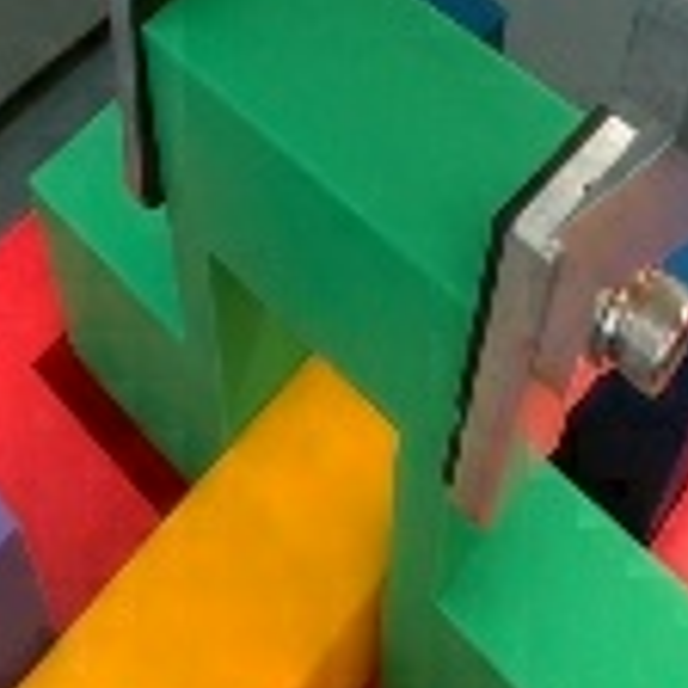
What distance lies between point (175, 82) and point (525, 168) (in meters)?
0.053

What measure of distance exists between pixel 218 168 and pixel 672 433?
9.9cm

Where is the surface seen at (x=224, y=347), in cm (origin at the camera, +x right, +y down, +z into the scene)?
(-2.3, 0.1, 18.2)

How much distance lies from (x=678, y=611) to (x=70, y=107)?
0.910 feet

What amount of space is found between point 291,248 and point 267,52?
2.2 centimetres

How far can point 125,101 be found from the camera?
15.7cm

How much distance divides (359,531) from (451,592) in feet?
0.080

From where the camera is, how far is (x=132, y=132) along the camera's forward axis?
0.523ft

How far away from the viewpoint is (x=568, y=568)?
16.9 centimetres

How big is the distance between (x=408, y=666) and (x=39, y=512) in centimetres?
9.0

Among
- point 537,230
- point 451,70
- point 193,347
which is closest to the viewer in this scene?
point 537,230

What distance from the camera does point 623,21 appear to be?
39.6cm

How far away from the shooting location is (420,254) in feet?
0.411

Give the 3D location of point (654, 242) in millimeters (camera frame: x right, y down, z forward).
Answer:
(34, -8, 110)

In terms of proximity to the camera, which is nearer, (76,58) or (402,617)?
(402,617)

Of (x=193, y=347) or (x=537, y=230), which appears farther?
(x=193, y=347)

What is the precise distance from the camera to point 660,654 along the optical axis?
0.160 m

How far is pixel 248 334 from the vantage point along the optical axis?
186mm

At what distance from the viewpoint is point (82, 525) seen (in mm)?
215

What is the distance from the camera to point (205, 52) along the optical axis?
0.145 m

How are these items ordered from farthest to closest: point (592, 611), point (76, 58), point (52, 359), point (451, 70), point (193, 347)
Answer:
1. point (76, 58)
2. point (52, 359)
3. point (193, 347)
4. point (592, 611)
5. point (451, 70)

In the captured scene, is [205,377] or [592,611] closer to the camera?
[592,611]

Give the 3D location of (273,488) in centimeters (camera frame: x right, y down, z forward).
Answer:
(-1.4, 2.1, 18.8)
